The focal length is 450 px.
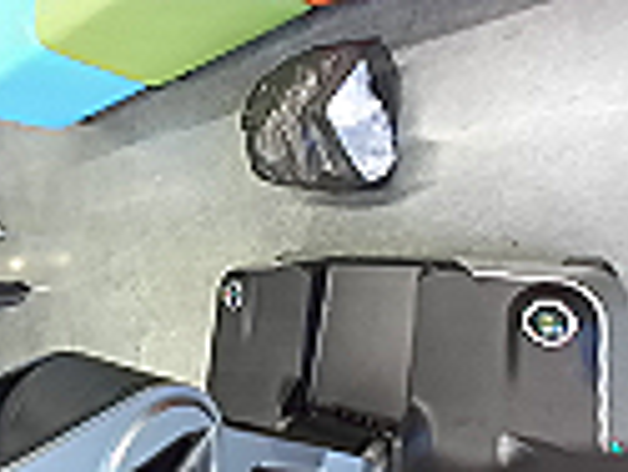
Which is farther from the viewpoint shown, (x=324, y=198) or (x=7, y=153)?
(x=7, y=153)

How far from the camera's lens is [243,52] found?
1.286 meters

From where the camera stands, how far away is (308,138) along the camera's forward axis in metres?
0.929

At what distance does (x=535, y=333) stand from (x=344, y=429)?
0.308 m

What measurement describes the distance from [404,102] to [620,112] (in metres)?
0.391

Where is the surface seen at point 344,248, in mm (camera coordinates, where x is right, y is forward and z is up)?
(69, 1062, -29)

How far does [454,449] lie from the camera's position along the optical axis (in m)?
0.594

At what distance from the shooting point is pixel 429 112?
95.9cm

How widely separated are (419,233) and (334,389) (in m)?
0.378

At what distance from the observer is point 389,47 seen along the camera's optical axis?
3.349 feet

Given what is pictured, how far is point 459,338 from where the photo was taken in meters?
0.621

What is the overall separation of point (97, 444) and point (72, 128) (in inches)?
73.72

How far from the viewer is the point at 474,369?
23.75 inches

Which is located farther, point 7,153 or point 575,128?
point 7,153

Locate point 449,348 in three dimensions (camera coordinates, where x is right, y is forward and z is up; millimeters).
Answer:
(184, 627, -154)

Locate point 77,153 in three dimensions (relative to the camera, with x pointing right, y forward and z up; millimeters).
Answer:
(-963, 1813, 339)

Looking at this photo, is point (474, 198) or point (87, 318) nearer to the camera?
point (474, 198)

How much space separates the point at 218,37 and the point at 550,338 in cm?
96.2

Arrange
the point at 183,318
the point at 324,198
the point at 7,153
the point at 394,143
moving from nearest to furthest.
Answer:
the point at 394,143
the point at 324,198
the point at 183,318
the point at 7,153

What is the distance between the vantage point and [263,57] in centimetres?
123.9

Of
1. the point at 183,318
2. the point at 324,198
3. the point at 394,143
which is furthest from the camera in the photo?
the point at 183,318

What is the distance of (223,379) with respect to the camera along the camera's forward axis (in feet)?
2.833

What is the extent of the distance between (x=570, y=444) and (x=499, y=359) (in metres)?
0.115
